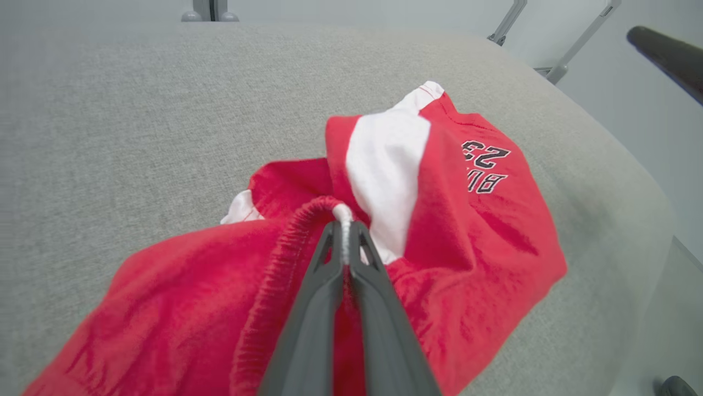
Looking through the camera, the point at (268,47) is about twenty-seven centimetres away.
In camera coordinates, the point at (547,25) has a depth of one hundred nine centimetres.
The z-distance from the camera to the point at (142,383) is nine centimetres.
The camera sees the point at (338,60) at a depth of twenty-eight centimetres.
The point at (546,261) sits fourteen centimetres from the camera.
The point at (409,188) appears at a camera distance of eleven centimetres.
